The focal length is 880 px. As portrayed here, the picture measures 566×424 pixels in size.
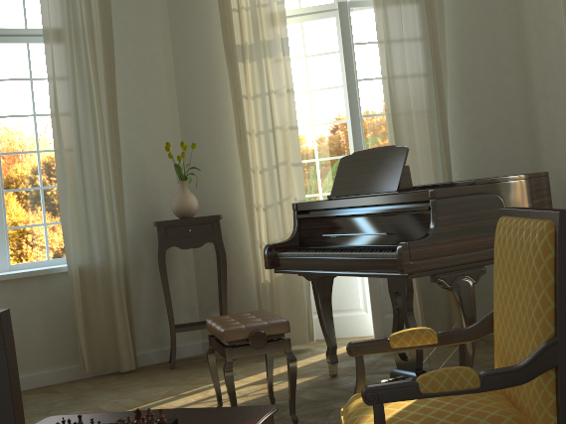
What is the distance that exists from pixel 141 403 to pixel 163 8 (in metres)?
3.29

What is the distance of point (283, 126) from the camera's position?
6908 millimetres

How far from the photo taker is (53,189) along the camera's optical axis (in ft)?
23.3

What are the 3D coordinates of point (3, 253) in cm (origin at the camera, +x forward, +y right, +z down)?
(688, -214, 31)

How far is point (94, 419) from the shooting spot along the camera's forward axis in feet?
10.5

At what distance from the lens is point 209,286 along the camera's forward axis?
23.9 feet

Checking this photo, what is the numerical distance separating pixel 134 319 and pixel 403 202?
120 inches

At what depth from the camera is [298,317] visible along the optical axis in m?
6.99

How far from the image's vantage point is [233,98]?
274 inches

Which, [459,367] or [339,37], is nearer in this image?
[459,367]

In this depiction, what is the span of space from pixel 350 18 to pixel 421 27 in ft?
2.09

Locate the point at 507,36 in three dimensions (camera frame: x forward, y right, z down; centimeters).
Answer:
(653, 170, -133)

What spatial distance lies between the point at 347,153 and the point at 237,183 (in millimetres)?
938

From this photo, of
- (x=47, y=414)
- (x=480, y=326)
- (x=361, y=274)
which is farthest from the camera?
(x=47, y=414)

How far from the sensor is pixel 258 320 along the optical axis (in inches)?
189

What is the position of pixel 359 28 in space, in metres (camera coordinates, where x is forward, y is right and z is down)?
(6.92, 0.61, -1.46)

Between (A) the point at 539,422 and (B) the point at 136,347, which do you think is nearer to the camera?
(A) the point at 539,422

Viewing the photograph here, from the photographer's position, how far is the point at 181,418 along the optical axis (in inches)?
120

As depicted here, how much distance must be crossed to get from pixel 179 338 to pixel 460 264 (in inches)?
129

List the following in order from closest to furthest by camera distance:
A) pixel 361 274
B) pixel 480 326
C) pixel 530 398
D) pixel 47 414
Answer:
pixel 530 398
pixel 480 326
pixel 361 274
pixel 47 414

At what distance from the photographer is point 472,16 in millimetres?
6594

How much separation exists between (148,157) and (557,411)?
528cm

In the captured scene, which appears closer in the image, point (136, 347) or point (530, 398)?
point (530, 398)
